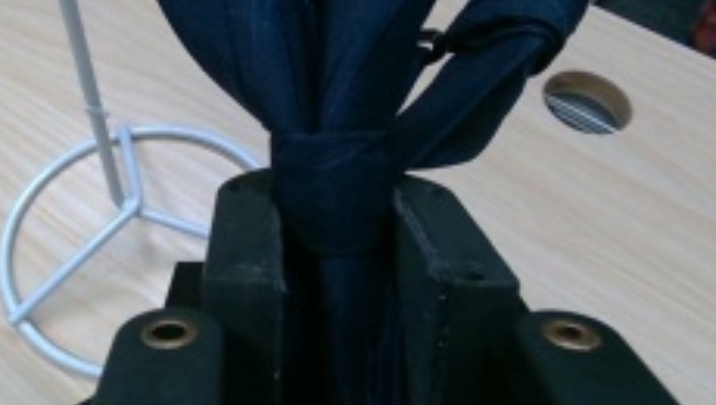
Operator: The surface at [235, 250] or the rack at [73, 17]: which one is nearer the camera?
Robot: surface at [235, 250]
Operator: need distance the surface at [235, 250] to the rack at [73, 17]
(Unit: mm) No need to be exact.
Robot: 160
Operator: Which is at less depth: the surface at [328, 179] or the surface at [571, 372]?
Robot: surface at [571, 372]
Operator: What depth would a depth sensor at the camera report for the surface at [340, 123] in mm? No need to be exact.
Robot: 93
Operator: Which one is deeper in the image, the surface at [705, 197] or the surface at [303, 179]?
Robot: surface at [705, 197]
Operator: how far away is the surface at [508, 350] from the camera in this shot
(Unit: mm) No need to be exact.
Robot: 77
